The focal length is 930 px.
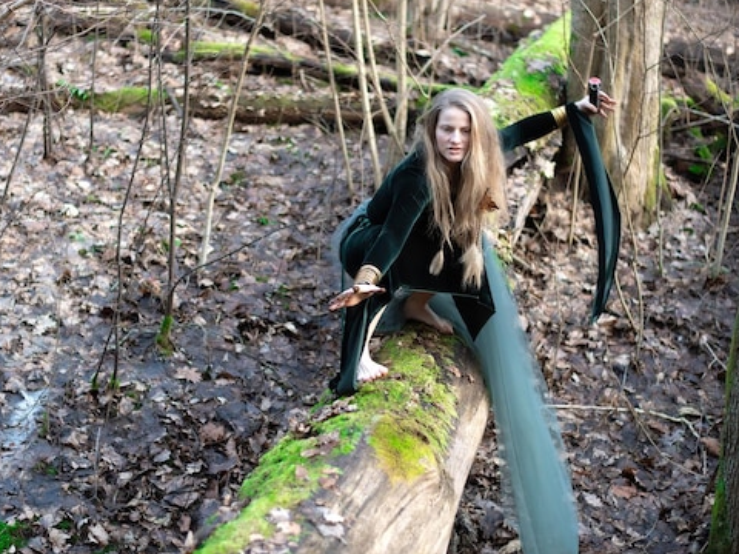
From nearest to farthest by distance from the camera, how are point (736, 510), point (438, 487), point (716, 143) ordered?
1. point (438, 487)
2. point (736, 510)
3. point (716, 143)

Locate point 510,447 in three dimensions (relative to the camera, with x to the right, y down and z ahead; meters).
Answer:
(0.74, 0.89, 4.89)

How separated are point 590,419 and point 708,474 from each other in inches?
32.3

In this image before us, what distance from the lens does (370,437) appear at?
4061 mm

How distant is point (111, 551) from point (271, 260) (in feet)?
9.62

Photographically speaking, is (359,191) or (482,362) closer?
(482,362)

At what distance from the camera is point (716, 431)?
21.4ft

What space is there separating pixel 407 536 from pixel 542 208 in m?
5.04

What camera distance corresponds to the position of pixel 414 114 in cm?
899

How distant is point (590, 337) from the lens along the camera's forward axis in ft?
23.6

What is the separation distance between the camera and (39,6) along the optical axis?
500 cm

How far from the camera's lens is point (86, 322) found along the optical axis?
6171 millimetres

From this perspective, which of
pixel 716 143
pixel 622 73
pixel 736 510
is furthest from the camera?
pixel 716 143

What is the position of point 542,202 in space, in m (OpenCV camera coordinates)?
(1.55, -0.67, 8.38)

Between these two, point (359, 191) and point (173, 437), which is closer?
point (173, 437)

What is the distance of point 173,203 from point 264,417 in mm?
1470

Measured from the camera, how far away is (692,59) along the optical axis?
414 inches

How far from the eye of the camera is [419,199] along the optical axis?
466 centimetres

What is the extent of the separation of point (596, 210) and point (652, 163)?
349 cm

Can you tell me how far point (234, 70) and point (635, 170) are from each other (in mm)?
3979

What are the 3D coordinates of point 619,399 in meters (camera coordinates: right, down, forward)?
(1.77, 0.87, 6.66)

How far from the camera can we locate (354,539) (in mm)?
3523

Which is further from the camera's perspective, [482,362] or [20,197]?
[20,197]
